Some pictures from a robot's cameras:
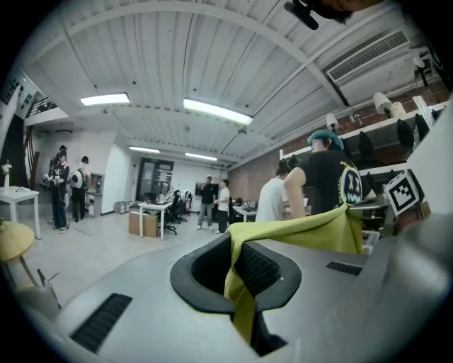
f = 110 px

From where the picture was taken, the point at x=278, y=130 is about 2.4 m away.
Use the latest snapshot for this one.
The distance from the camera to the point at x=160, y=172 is 4.3 m.
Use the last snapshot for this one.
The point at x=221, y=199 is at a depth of 2.8 m.
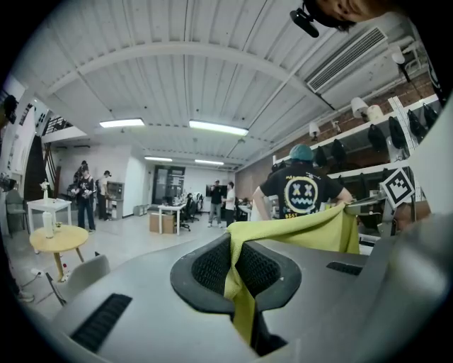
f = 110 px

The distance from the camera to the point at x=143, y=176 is 4.1 m.
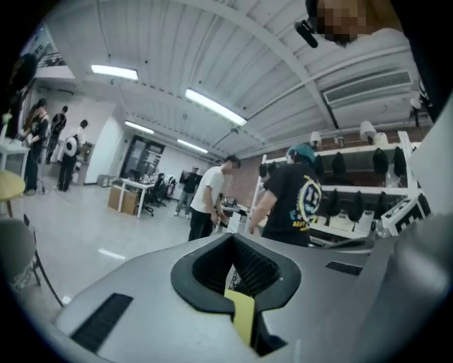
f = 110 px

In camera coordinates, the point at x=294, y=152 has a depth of 0.8 m.
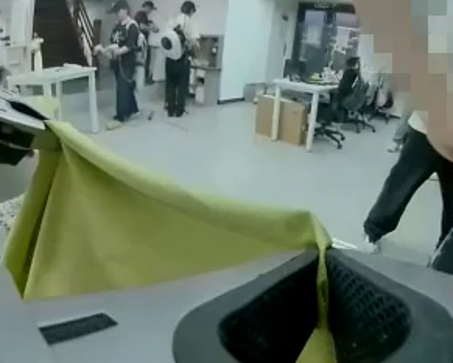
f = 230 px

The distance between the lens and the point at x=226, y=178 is 2.0 m.
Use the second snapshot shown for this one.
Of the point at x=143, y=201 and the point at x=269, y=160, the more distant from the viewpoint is the point at x=143, y=201.
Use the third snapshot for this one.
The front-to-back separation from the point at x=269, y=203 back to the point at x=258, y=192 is 1.2 m.
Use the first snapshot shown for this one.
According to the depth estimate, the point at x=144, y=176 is 4.1 m from the camera.
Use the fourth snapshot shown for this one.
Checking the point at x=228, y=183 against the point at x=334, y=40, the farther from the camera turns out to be the point at x=334, y=40.
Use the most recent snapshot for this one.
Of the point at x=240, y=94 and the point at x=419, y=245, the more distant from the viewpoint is the point at x=240, y=94.
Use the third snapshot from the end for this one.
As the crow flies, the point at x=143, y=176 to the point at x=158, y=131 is 2.8 m.
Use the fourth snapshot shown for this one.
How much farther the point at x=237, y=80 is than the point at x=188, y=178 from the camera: 2.4 m.
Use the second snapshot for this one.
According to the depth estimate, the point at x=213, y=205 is 3.6 m from the camera.
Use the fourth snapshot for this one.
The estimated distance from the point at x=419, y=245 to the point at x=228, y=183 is 1.5 m.
